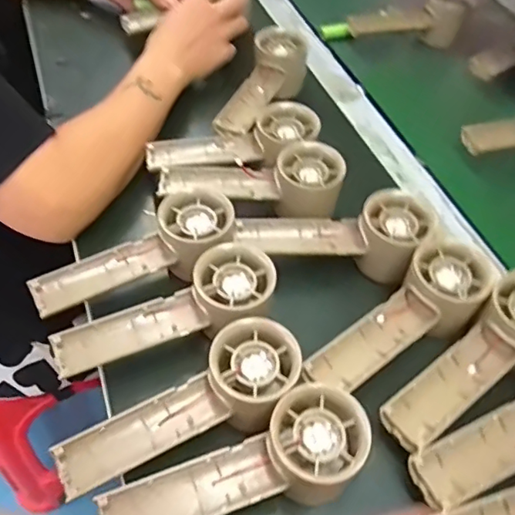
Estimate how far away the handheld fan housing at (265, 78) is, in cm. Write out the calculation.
Edge pixels: (293, 30), (242, 134)
Real span ≈ 12.1 cm
Span in pixels = √((293 - 242)² + (134 - 30)²) = 116 px
Focal length ≈ 520 px
Depth = focal length · real span / span in pixels = 520 · 12.1 / 116 = 54.2 cm
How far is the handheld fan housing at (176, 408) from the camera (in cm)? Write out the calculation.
Edge pixels: (66, 500), (296, 340)
Real span ≈ 17.4 cm
Span in pixels = √((296 - 66)² + (500 - 340)²) = 280 px
Depth = focal length · real span / span in pixels = 520 · 17.4 / 280 = 32.3 cm
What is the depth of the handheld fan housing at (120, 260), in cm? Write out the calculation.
Edge pixels: (41, 318), (230, 201)
Real span ≈ 16.6 cm
Span in pixels = √((230 - 41)² + (318 - 201)²) = 222 px
Depth = focal length · real span / span in pixels = 520 · 16.6 / 222 = 38.9 cm
